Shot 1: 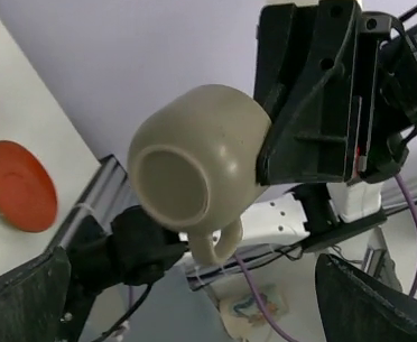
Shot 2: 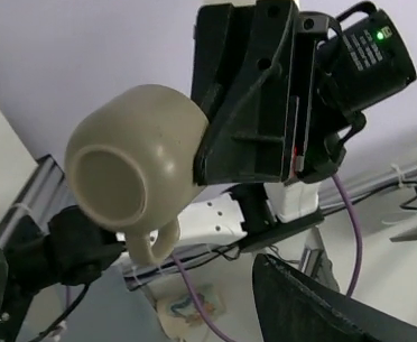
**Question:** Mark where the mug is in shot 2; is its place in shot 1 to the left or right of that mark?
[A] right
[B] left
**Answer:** [A] right

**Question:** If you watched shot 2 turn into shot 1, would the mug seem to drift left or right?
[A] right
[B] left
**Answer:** [A] right

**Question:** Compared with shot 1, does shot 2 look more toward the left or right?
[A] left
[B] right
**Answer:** [B] right

